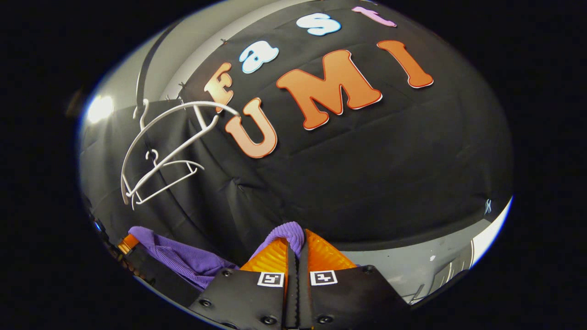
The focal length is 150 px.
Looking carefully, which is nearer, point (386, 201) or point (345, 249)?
point (386, 201)

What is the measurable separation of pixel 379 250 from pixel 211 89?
2.113 m

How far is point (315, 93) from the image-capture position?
0.549 m

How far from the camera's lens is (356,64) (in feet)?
1.457

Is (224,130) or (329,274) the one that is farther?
(224,130)

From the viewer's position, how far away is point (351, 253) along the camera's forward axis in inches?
50.54

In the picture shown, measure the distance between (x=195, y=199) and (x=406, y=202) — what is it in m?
1.311

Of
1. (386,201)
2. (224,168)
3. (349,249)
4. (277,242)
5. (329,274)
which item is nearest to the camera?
(329,274)

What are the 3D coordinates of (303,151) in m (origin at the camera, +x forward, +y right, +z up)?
(0.711, 0.040, 0.098)

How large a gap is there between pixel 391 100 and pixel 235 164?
963 millimetres

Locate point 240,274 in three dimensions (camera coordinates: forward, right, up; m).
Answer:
(0.060, -0.032, -0.070)

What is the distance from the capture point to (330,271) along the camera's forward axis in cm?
6.5

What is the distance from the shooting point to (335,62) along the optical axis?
0.465 m

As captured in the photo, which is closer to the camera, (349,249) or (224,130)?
(224,130)

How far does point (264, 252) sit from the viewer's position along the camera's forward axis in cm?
9.5

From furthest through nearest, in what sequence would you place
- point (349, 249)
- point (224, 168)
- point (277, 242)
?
point (349, 249) > point (224, 168) > point (277, 242)

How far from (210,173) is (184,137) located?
1.144 feet

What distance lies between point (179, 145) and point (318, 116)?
2.827 ft

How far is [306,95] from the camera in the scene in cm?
56.0

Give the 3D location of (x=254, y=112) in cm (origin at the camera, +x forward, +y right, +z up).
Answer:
(65.7, -19.7, 31.0)

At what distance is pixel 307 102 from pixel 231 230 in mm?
929

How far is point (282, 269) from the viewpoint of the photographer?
7.4 centimetres

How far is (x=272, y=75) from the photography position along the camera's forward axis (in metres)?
0.570
